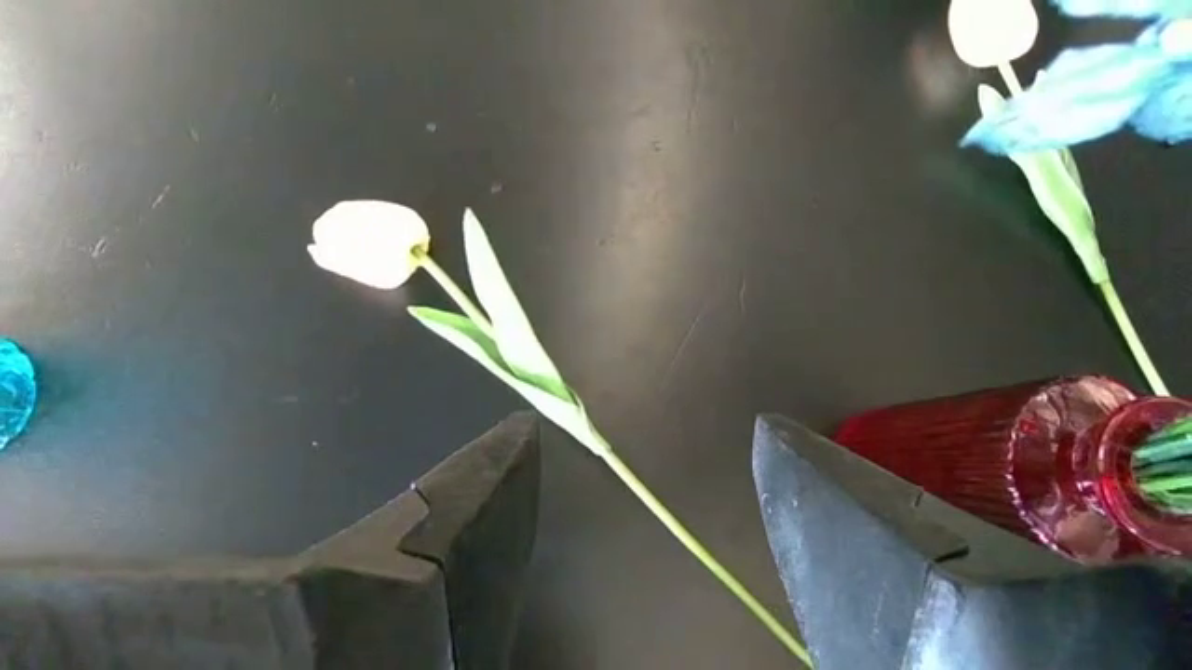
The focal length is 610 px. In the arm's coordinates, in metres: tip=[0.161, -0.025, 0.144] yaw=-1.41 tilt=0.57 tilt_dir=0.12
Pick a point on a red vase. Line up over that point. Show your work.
Red vase: pixel (1015, 449)
Going straight down, the gripper lands at: (616, 463)
Gap right in the image ≈ 0.102 m
Gap up in the image ≈ 0.001 m
Image right, in the arm's axes = (cos(yaw), sin(yaw)) = (cos(-1.41), sin(-1.41)) = (0.160, -0.987)
Image up, in the arm's axes = (-sin(yaw), cos(yaw)) = (0.987, 0.160)
Move = gap right × image right + gap up × image up = 0.102 × (0.160, -0.987) + 0.001 × (0.987, 0.160) = (0.017, -0.101) m
Goal = tip + move = (0.161, -0.025) + (0.017, -0.101) = (0.178, -0.126) m
Length of the move = √(0.017² + (-0.101)²) = 0.102 m
Lined up already (within 0.02 m)? 0.102 ≥ 0.02, so no
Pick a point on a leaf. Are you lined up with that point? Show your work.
Leaf: pixel (518, 345)
Going straight down, the gripper lands at: (616, 463)
Gap right in the image ≈ -0.041 m
Gap up in the image ≈ 0.048 m
Image right, in the arm's axes = (cos(yaw), sin(yaw)) = (cos(-1.41), sin(-1.41)) = (0.160, -0.987)
Image up, in the arm's axes = (-sin(yaw), cos(yaw)) = (0.987, 0.160)
Move = gap right × image right + gap up × image up = -0.041 × (0.160, -0.987) + 0.048 × (0.987, 0.160) = (0.041, 0.048) m
Goal = tip + move = (0.161, -0.025) + (0.041, 0.048) = (0.202, 0.023) m
Length of the move = √(0.041² + 0.048²) = 0.063 m
Lined up (within 0.02 m)? 0.063 ≥ 0.02, so no
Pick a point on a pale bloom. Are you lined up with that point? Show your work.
Pale bloom: pixel (369, 231)
Going straight down, the gripper lands at: (616, 463)
Gap right in the image ≈ -0.105 m
Gap up in the image ≈ 0.096 m
Image right, in the arm's axes = (cos(yaw), sin(yaw)) = (cos(-1.41), sin(-1.41)) = (0.160, -0.987)
Image up, in the arm's axes = (-sin(yaw), cos(yaw)) = (0.987, 0.160)
Move = gap right × image right + gap up × image up = -0.105 × (0.160, -0.987) + 0.096 × (0.987, 0.160) = (0.078, 0.119) m
Goal = tip + move = (0.161, -0.025) + (0.078, 0.119) = (0.239, 0.094) m
Length of the move = √(0.078² + 0.119²) = 0.142 m
Lined up (within 0.02 m)? 0.142 ≥ 0.02, so no
